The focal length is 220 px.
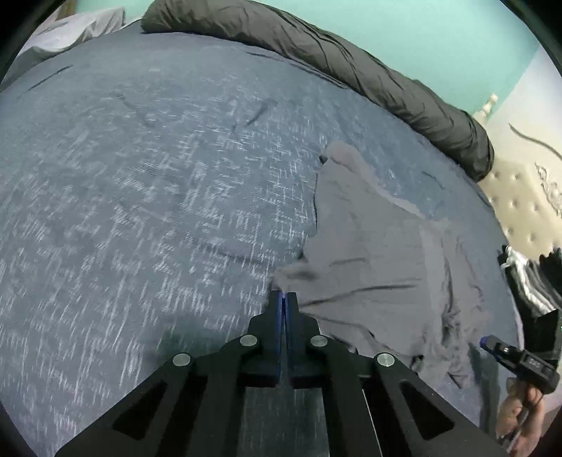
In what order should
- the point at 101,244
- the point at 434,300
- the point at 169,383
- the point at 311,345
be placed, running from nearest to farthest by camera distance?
1. the point at 169,383
2. the point at 311,345
3. the point at 101,244
4. the point at 434,300

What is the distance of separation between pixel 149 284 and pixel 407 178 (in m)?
0.423

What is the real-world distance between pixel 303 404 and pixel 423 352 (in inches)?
5.38

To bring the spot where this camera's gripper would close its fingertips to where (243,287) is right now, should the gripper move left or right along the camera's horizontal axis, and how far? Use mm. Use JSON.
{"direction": "left", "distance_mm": 23}

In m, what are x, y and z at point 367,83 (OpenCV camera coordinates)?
(0.315, -0.564, 0.588)

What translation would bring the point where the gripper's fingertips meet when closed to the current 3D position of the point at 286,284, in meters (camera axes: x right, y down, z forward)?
(0.003, -0.004, 0.008)

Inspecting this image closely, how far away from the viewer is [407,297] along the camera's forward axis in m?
0.177

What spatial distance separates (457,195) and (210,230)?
2.394 feet

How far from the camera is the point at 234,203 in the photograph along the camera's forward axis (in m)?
0.155

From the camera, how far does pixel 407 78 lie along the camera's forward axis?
66.4 cm

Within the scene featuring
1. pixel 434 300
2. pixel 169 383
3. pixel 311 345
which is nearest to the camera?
pixel 169 383

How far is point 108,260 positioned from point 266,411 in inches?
5.00

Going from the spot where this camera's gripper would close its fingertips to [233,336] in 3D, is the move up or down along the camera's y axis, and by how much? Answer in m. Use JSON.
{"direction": "down", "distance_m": 0.021}

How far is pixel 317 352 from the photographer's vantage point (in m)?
0.069

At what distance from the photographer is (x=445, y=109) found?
65.1 cm

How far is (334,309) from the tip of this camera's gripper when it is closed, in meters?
0.042

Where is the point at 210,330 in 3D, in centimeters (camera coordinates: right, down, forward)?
(-4.0, 5.1, 10.8)

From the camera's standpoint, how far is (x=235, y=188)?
0.529ft

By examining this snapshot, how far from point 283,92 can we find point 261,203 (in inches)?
11.28

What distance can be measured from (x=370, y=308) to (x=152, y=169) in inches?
7.98

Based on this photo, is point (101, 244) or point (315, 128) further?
point (315, 128)

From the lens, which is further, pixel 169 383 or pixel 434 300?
pixel 434 300

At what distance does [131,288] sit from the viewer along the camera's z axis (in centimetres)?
9.8

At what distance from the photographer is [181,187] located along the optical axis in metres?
0.142

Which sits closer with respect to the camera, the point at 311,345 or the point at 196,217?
the point at 311,345

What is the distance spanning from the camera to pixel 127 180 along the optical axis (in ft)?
0.407

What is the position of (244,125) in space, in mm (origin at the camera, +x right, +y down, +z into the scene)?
(-41, -125, 212)
